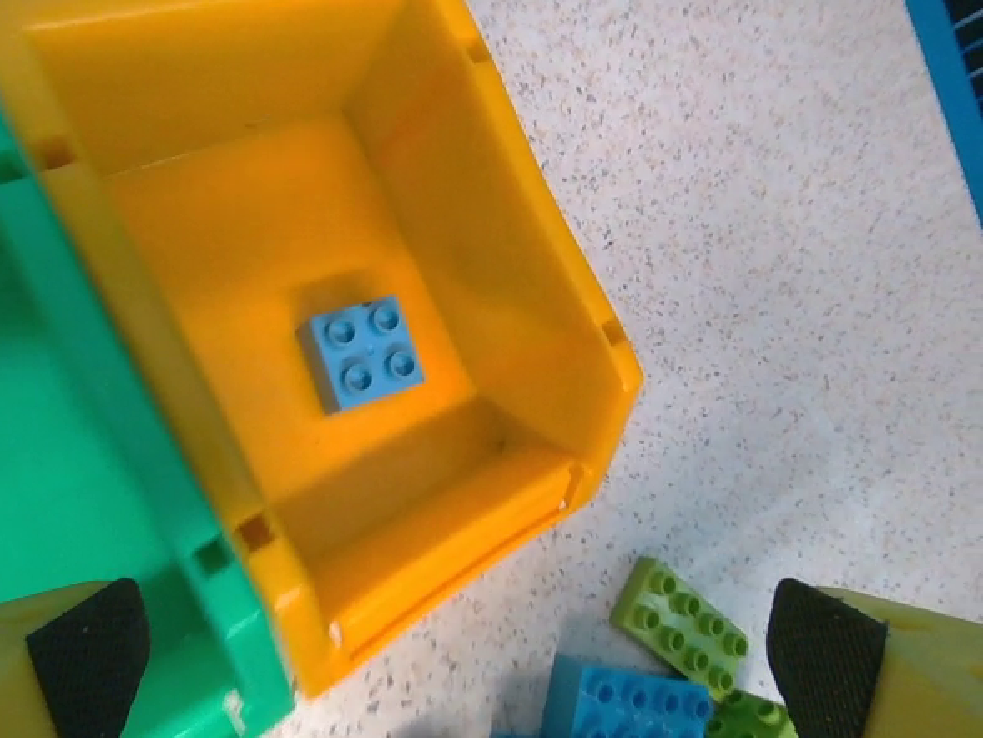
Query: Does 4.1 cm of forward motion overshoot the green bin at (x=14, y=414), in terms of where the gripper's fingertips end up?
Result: No.
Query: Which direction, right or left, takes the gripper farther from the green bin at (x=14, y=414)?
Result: Right.
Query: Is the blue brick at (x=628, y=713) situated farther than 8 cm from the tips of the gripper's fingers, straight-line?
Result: Yes.
